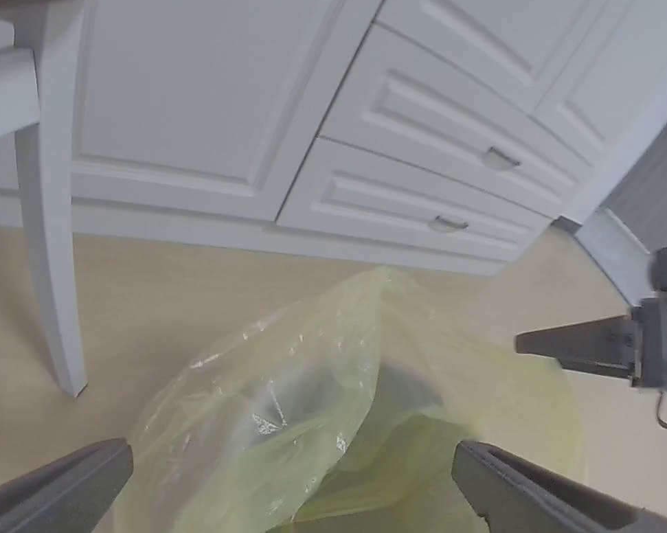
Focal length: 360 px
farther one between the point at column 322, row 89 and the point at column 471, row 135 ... The point at column 471, row 135
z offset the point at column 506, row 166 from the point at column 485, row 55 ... 21.0cm
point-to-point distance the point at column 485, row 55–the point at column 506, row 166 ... 27.2cm
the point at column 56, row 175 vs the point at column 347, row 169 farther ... The point at column 347, row 169
